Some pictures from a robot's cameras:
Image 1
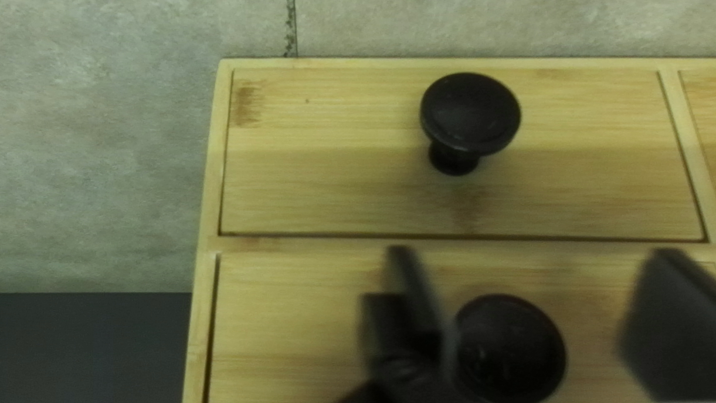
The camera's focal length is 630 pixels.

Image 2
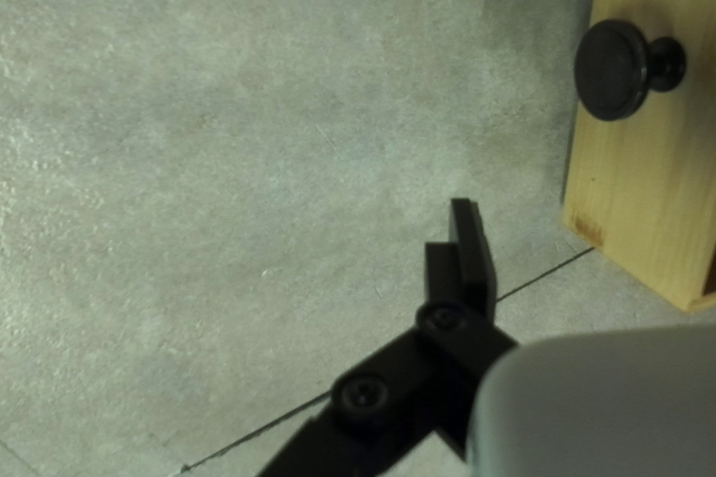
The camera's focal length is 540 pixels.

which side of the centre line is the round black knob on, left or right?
right
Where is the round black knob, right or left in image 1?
right
